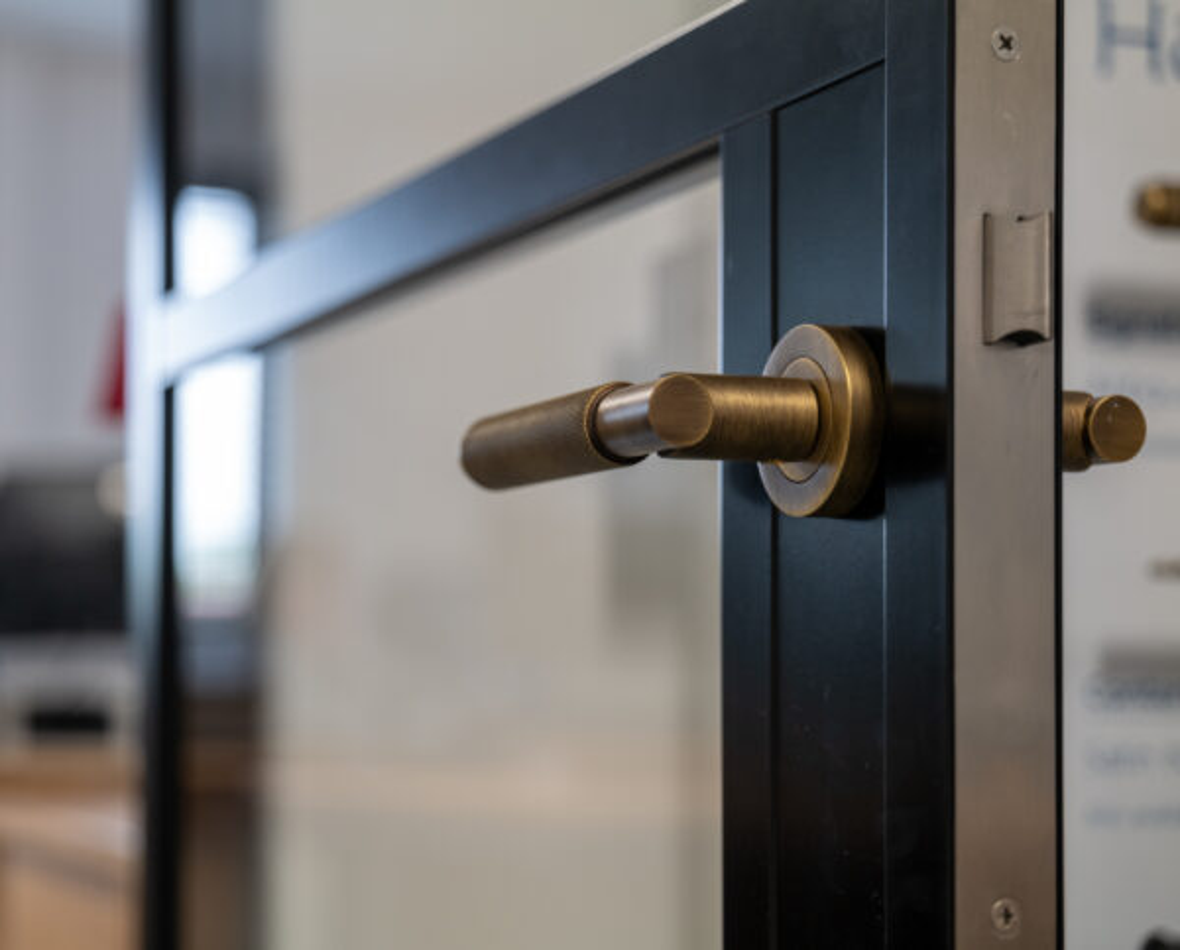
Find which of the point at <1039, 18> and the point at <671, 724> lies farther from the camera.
I think the point at <671, 724>.
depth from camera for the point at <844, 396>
It's about 66.3cm away.
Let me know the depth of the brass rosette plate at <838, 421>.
Estimated at 66.3cm.
